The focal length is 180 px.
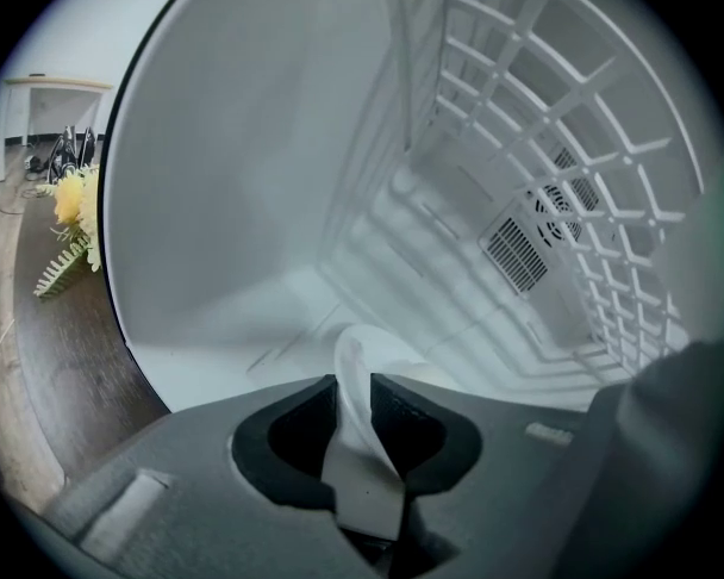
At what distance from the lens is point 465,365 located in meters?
0.23

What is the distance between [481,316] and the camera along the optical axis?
20.7 cm

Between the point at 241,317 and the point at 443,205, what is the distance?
21.8 centimetres

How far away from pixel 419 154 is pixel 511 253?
157mm

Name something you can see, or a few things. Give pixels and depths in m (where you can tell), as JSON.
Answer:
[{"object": "white wire shelf", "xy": [553, 163]}, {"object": "white plate", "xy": [359, 354]}, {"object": "vent", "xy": [515, 251], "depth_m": 0.176}]

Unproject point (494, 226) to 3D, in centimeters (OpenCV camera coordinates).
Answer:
(15.3, -7.2, 17.5)

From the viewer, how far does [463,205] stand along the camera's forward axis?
0.579 feet

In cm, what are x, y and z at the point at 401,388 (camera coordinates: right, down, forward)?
(2.0, 5.1, 8.4)

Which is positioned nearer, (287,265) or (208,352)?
(208,352)

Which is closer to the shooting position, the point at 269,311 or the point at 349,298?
the point at 269,311

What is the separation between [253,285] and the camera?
0.11 meters

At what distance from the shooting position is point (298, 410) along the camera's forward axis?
0.07m

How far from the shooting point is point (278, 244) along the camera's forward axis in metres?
0.11

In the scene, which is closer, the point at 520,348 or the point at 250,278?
the point at 250,278

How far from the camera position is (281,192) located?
0.08 m

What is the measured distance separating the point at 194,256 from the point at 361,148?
4.34 inches

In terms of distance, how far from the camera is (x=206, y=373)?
67 mm

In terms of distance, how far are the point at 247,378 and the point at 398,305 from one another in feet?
0.60
